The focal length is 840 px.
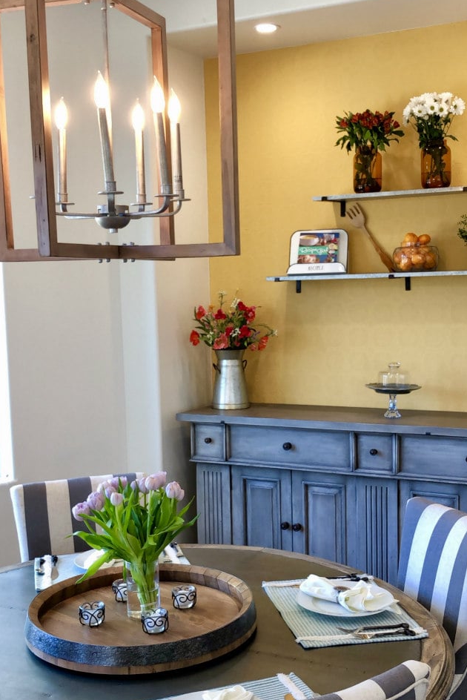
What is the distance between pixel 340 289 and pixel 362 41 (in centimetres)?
116

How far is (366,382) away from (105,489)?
236 centimetres

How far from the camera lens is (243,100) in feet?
14.0

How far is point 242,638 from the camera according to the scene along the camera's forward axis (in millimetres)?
1813

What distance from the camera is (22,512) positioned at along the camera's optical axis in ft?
8.80

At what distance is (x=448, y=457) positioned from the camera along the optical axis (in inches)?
134

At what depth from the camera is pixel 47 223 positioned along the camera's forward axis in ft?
5.03

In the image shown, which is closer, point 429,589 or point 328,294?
point 429,589

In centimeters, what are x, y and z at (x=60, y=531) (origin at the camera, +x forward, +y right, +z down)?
(273, -56, 59)

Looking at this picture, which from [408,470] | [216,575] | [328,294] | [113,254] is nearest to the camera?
[113,254]

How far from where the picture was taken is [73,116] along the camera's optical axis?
3899mm

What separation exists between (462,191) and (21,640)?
264 cm

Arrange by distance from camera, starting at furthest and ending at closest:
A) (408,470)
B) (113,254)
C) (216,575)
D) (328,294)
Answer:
1. (328,294)
2. (408,470)
3. (216,575)
4. (113,254)

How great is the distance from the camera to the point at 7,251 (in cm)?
179

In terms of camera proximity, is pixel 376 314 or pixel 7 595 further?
pixel 376 314

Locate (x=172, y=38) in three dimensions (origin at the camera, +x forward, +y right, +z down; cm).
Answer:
(396, -28, -145)

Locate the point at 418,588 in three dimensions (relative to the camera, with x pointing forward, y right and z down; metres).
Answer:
(2.24, 0.50, 0.64)

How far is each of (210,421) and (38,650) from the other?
2168 mm

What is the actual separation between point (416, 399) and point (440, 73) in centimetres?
148

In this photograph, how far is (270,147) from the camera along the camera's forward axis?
422cm

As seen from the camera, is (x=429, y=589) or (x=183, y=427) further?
(x=183, y=427)

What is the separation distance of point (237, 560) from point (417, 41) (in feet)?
8.51

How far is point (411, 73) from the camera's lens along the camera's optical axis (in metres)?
3.88
